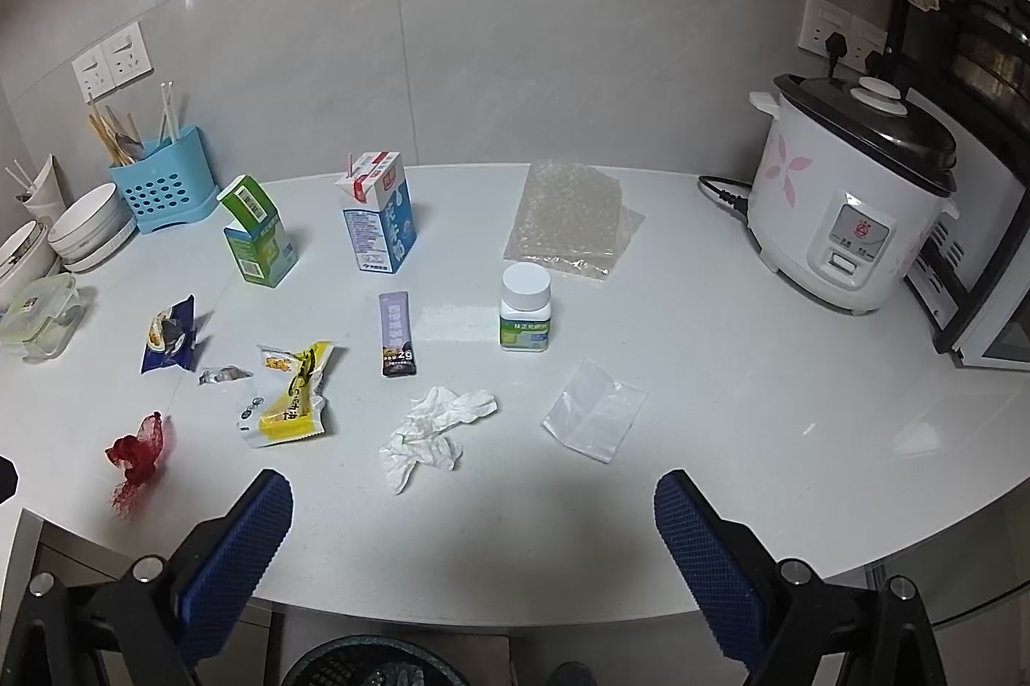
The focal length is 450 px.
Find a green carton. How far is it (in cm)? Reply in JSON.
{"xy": [262, 251], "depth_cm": 41.0}
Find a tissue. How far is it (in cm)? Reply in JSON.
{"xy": [420, 441], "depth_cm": 30.6}
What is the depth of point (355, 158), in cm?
57.3
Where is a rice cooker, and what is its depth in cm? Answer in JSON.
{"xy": [834, 189], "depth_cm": 29.9}
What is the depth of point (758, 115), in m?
0.47
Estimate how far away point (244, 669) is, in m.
0.68
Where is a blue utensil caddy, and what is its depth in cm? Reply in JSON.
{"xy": [169, 186], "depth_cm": 50.6}
